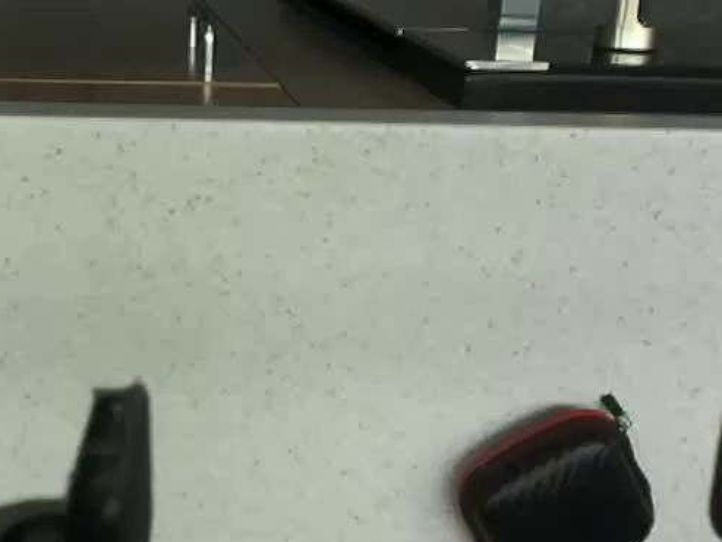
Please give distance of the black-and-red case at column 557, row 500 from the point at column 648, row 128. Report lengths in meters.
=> 0.156 m
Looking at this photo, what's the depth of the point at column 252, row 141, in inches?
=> 16.0 in
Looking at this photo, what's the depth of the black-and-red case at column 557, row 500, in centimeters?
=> 46.0 cm
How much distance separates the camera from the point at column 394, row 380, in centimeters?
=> 45.4 cm
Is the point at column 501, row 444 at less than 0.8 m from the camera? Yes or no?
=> yes
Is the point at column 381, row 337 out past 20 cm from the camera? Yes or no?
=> yes
